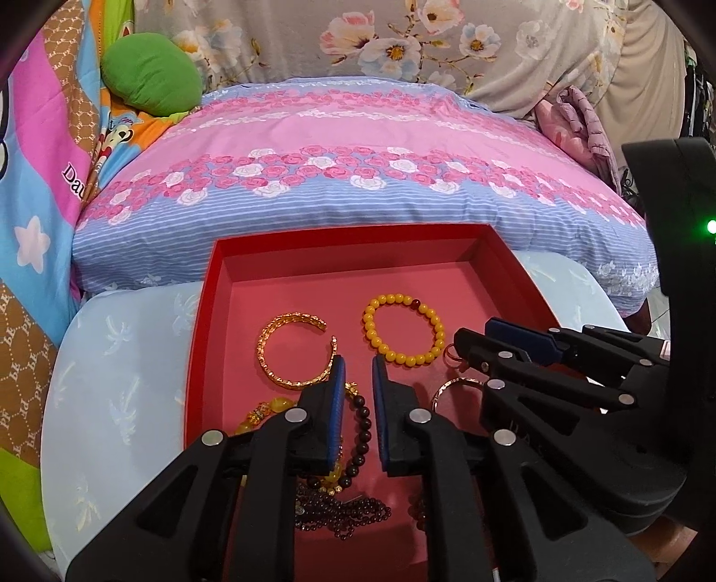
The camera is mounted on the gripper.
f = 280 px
Where along the depth axis is the surface at [534, 430], counting from the camera? Report lengths in cm. Number only. -> 6.3
The surface at [305, 281] to the surface at [491, 437], how far? Report lengths in cm. Number only. -> 19.2
Estimate depth: the surface at [529, 120]. Report lengths in cm. Number only. -> 81.4
the camera and the surface at [221, 255] more than 29 cm apart? True or false? -> false
